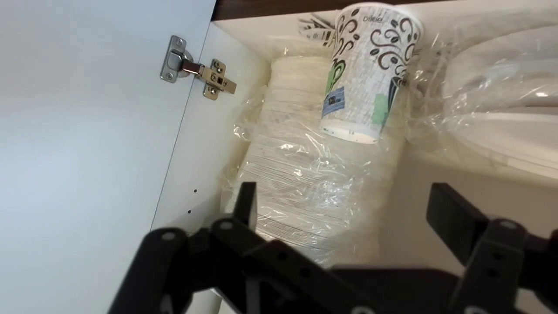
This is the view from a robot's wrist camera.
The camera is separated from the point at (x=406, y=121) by 36.2 centimetres.
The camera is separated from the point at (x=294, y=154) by 40.8 centimetres.
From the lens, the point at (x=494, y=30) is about 26.1 centimetres away.
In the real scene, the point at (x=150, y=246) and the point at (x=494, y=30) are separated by 29.9 centimetres, point to point.
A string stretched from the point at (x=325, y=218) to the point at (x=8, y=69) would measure 35.2 centimetres.
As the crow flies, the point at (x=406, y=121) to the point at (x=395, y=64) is 9.1 centimetres.
